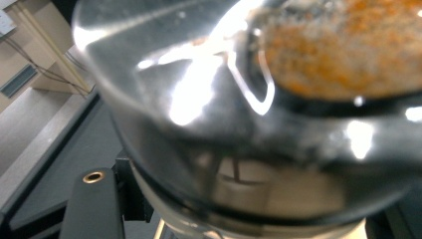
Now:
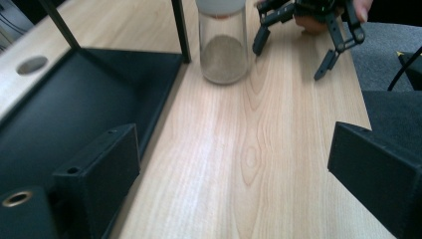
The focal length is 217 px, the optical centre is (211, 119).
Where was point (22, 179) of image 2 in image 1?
out of view
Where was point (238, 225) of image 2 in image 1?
out of view
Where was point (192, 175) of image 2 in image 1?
out of view
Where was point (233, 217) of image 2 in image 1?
out of view
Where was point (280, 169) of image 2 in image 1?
out of view
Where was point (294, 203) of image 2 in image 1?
out of view
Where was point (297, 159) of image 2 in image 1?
out of view
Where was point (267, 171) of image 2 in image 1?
out of view
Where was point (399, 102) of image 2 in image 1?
out of view
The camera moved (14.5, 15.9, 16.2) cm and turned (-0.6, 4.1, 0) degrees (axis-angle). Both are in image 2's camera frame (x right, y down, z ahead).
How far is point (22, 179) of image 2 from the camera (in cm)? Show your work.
Match in image 1: out of view, so can't triangulate
Estimated depth ≈ 22.1 cm
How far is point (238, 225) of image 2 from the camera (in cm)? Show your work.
Match in image 1: out of view, so can't triangulate
Estimated depth ≈ 18.6 cm
